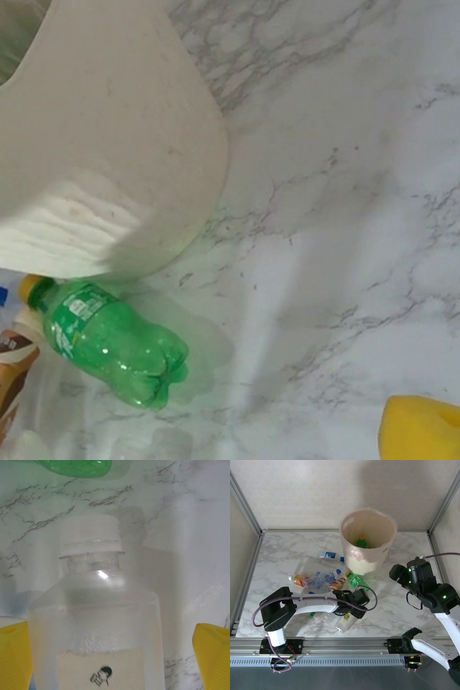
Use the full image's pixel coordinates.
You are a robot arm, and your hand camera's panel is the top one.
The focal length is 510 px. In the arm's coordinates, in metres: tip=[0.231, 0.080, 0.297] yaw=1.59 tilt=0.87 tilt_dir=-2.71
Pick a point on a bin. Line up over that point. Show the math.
Bin: pixel (99, 133)
Going straight down, the gripper lands at: (365, 411)
Error right in the picture ≈ -0.095 m
Error up in the picture ≈ 0.137 m
Picture right, in the arm's axes = (cos(yaw), sin(yaw)) = (cos(1.59), sin(1.59)) = (-0.019, 1.000)
Picture up, in the arm's axes = (-sin(yaw), cos(yaw)) = (-1.000, -0.019)
Move = error right * picture right + error up * picture up = -0.095 * (-0.019, 1.000) + 0.137 * (-1.000, -0.019) = (-0.135, -0.098) m
Target = tip + move = (0.231, 0.080) + (-0.135, -0.098) = (0.096, -0.018) m
Distance to move = sqrt((-0.135)^2 + (-0.098)^2) = 0.167 m
Already lined up (within 0.02 m)? 0.167 >= 0.02, so no
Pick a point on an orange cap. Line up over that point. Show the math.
Orange cap: pixel (29, 285)
Going straight down, the gripper lands at: (365, 411)
Error right in the picture ≈ -0.255 m
Error up in the picture ≈ 0.098 m
Picture right, in the arm's axes = (cos(yaw), sin(yaw)) = (cos(1.59), sin(1.59)) = (-0.019, 1.000)
Picture up, in the arm's axes = (-sin(yaw), cos(yaw)) = (-1.000, -0.019)
Move = error right * picture right + error up * picture up = -0.255 * (-0.019, 1.000) + 0.098 * (-1.000, -0.019) = (-0.093, -0.257) m
Target = tip + move = (0.231, 0.080) + (-0.093, -0.257) = (0.138, -0.177) m
Distance to move = sqrt((-0.093)^2 + (-0.257)^2) = 0.273 m
Already lined up (within 0.02 m)? 0.273 >= 0.02, so no
